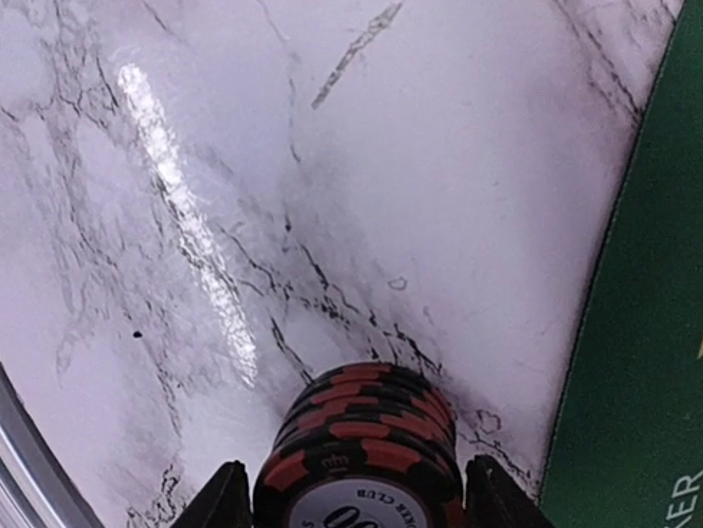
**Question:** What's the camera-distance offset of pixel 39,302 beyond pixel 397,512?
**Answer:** 2.7cm

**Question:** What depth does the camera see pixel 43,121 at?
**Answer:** 10.0cm

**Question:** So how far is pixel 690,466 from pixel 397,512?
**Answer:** 9.4cm

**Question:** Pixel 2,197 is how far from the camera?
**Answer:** 10.4cm

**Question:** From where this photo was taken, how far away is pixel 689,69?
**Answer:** 9.0cm

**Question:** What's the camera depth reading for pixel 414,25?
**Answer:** 9.4cm

